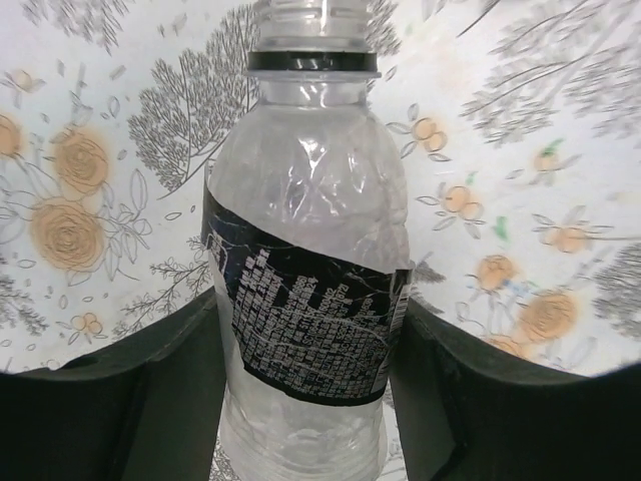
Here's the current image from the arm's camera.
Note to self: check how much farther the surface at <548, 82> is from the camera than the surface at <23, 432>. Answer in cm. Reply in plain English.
Looks like 12.5 centimeters.
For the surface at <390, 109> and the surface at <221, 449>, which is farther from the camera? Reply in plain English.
The surface at <221, 449>.
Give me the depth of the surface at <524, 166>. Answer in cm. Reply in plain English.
About 18.0 centimeters from the camera.
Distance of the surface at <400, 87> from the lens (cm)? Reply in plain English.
Around 17.2 centimeters.
